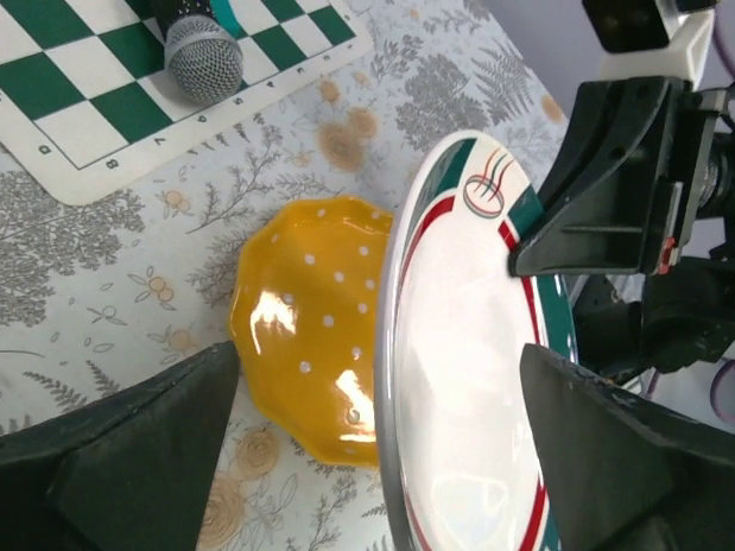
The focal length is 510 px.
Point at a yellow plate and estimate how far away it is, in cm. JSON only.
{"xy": [312, 255], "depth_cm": 36.7}
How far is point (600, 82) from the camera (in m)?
0.276
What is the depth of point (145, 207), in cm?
31.8
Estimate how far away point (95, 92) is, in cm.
32.2
